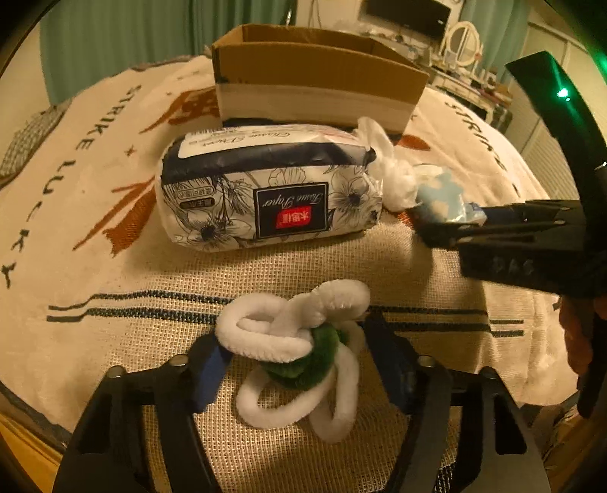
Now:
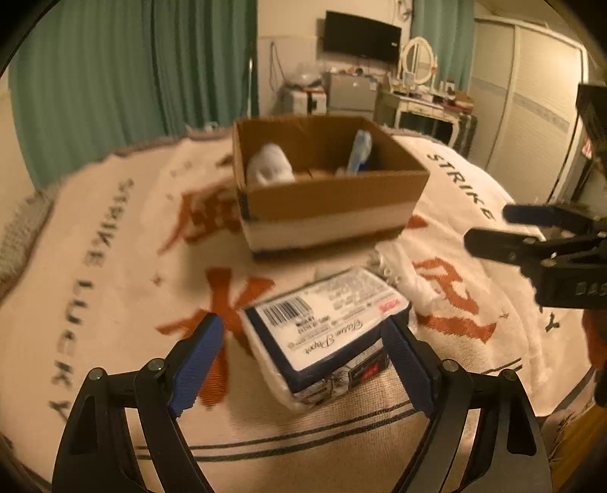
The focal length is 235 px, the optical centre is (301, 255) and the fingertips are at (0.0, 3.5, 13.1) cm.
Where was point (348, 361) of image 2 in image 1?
[254, 169]
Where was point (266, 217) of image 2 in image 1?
[236, 79]
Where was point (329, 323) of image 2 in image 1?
[250, 132]
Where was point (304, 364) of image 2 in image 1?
[191, 154]
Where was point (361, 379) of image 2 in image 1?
[280, 222]
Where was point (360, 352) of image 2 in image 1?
[278, 168]
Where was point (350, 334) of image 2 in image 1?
[267, 138]
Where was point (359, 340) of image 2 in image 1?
[278, 148]
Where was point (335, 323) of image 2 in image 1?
[256, 132]
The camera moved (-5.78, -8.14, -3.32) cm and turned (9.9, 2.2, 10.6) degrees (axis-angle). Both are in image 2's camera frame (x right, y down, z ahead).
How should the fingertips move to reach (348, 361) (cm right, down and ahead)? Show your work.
Same point in image 1: (254, 169)
Lens distortion: too large to triangulate
Estimated depth ≈ 13.2 cm
Right of the camera ≈ 2.9 cm
Down from the camera ≈ 6.5 cm
Offset = (right, down, depth) - fingertips = (2.9, 6.5, 13.2) - (0.0, 3.5, 13.1) = (2.9, 3.0, 0.1) cm
If I closed now, would that point be between the fingertips? no
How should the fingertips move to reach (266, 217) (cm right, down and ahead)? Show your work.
Same point in image 1: (236, 79)
Lens distortion: too large to triangulate
Estimated depth ≈ 21.5 cm
Right of the camera = (x - centre x) · depth / focal length = (266 - 301) · 21.5 / 235 = -3.2 cm
Down from the camera = (y - centre y) · depth / focal length = (217 - 255) · 21.5 / 235 = -3.5 cm
Offset = (right, down, depth) - fingertips = (-3.2, -3.5, 21.5) - (0.0, 3.5, 13.1) = (-3.2, -7.0, 8.4) cm
If I closed now, would that point be between the fingertips? no
